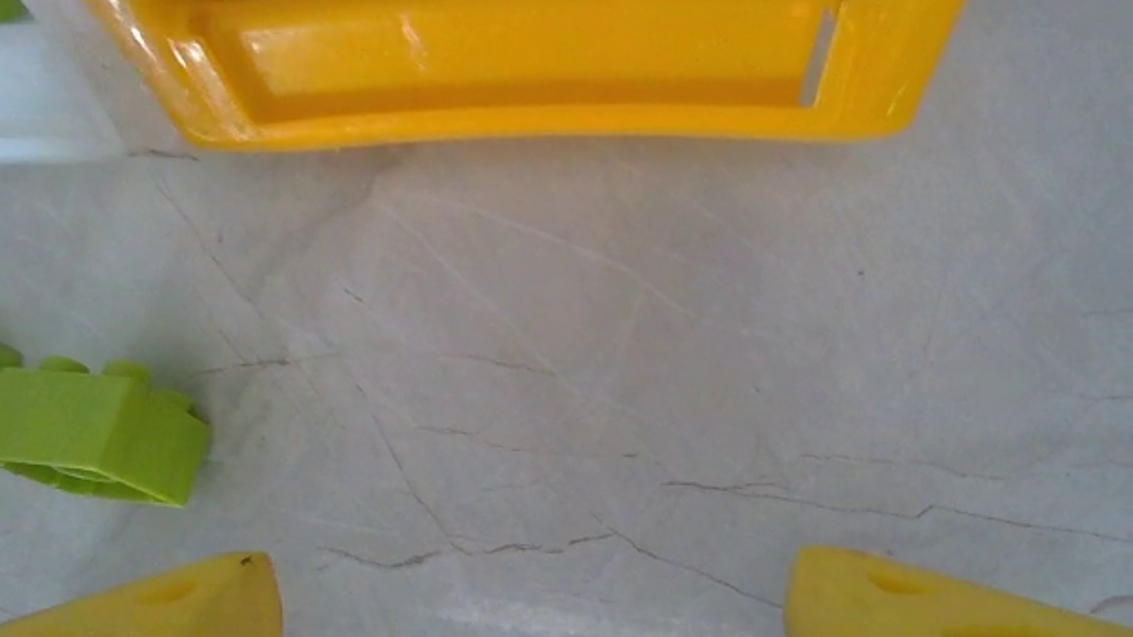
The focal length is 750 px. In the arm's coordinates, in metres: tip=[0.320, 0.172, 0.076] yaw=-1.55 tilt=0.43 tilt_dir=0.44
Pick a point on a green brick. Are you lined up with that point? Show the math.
Green brick: pixel (82, 429)
Spot straight below the gripper: (585, 453)
Gap right in the picture ≈ -0.095 m
Gap up in the picture ≈ 0.010 m
Picture right, in the arm's axes = (cos(yaw), sin(yaw)) = (cos(-1.55), sin(-1.55)) = (0.021, -1.000)
Picture up, in the arm's axes = (-sin(yaw), cos(yaw)) = (1.000, 0.021)
Move = gap right · picture right + gap up · picture up = -0.095 · (0.021, -1.000) + 0.010 · (1.000, 0.021) = (0.008, 0.095) m
New position = tip + move = (0.320, 0.172) + (0.008, 0.095) = (0.328, 0.267) m
Length of the move = √(0.008² + 0.095²) = 0.095 m
Lined up (within 0.02 m)? 0.095 ≥ 0.02, so no
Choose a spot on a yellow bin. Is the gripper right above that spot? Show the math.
Yellow bin: pixel (527, 40)
Spot straight below the gripper: (585, 453)
Gap right in the picture ≈ -0.003 m
Gap up in the picture ≈ 0.073 m
Picture right, in the arm's axes = (cos(yaw), sin(yaw)) = (cos(-1.55), sin(-1.55)) = (0.021, -1.000)
Picture up, in the arm's axes = (-sin(yaw), cos(yaw)) = (1.000, 0.021)
Move = gap right · picture right + gap up · picture up = -0.003 · (0.021, -1.000) + 0.073 · (1.000, 0.021) = (0.073, 0.005) m
New position = tip + move = (0.320, 0.172) + (0.073, 0.005) = (0.393, 0.177) m
Length of the move = √(0.073² + 0.005²) = 0.073 m
Lined up (within 0.02 m)? 0.073 ≥ 0.02, so no
